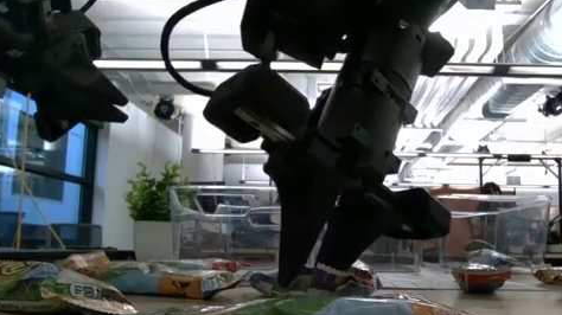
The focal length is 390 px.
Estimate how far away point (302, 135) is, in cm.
23.8
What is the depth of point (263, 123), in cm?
22.3
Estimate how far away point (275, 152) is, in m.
0.296
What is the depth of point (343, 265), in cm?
24.0
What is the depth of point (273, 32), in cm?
26.5
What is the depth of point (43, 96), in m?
0.417
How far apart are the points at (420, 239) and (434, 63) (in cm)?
13.7
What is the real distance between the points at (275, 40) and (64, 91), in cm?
30.7
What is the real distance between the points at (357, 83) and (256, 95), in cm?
8.8
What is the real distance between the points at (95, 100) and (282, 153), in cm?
32.1
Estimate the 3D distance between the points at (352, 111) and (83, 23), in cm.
37.9
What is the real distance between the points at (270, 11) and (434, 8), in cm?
11.8
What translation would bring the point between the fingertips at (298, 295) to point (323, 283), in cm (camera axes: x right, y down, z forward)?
1.5, -0.7, 0.1
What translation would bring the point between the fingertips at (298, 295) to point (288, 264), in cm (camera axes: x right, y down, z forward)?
-0.5, -2.0, -0.7
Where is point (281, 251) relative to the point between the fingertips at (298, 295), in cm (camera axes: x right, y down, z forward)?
-1.0, -2.7, 0.2
